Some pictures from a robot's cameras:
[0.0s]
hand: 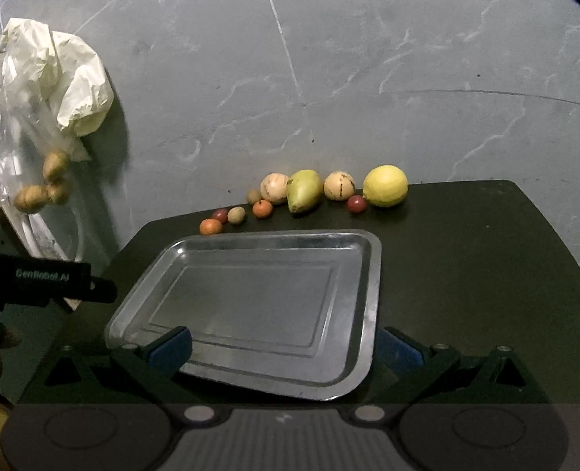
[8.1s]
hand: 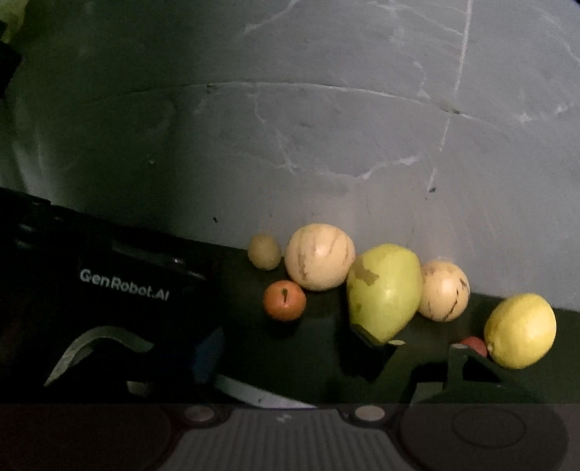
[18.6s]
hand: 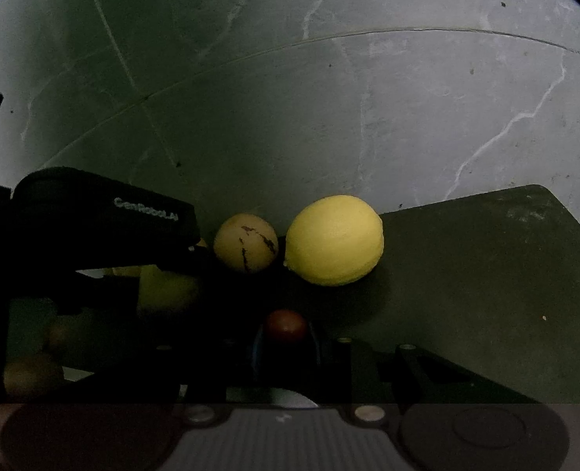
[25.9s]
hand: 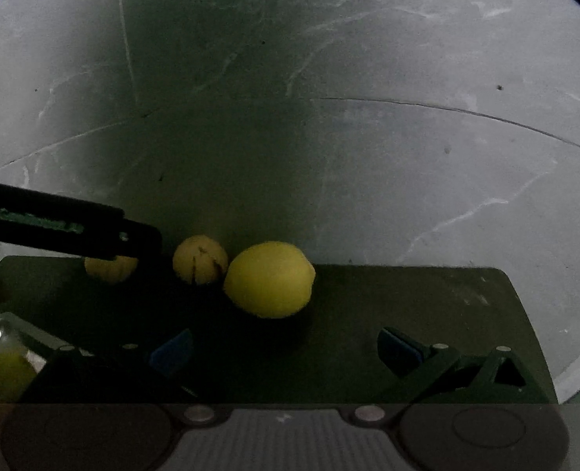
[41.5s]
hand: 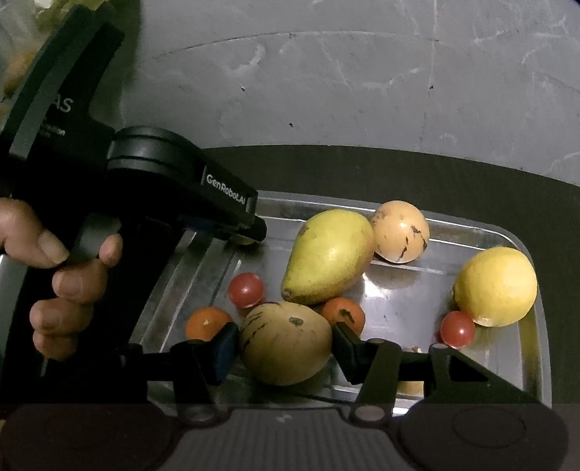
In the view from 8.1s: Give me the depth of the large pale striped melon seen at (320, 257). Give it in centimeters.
16.6 centimeters

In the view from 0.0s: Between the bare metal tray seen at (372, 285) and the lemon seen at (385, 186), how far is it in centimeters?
15.1 centimeters

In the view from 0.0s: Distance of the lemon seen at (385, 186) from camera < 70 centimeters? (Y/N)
Y

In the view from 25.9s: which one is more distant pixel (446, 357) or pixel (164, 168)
Pixel (164, 168)

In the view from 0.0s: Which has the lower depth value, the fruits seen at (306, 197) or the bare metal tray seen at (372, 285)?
The bare metal tray

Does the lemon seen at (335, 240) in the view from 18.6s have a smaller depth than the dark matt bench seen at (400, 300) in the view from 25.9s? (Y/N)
Y

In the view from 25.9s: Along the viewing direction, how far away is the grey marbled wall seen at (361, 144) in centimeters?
18.6 centimeters

